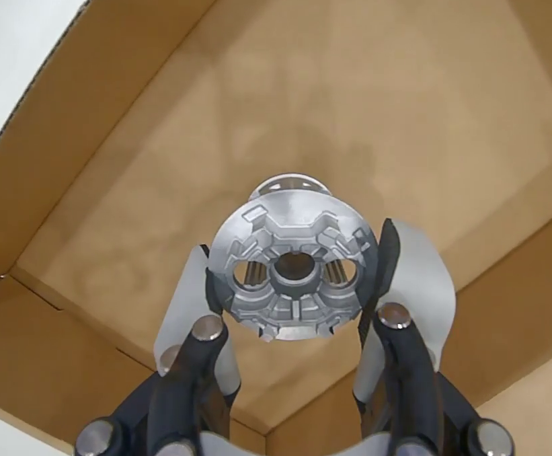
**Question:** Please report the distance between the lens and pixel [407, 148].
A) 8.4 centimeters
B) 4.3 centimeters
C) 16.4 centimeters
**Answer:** C) 16.4 centimeters

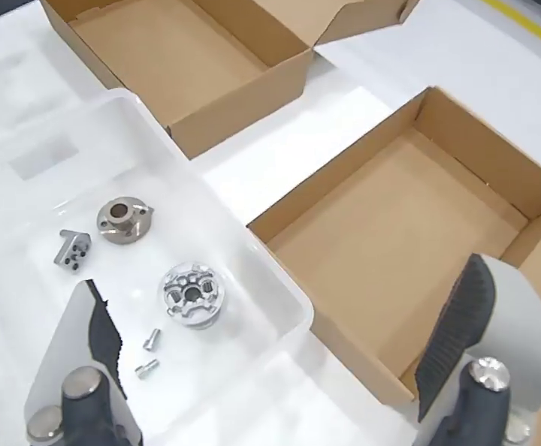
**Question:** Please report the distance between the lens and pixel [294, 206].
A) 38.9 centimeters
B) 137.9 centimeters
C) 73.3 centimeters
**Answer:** A) 38.9 centimeters

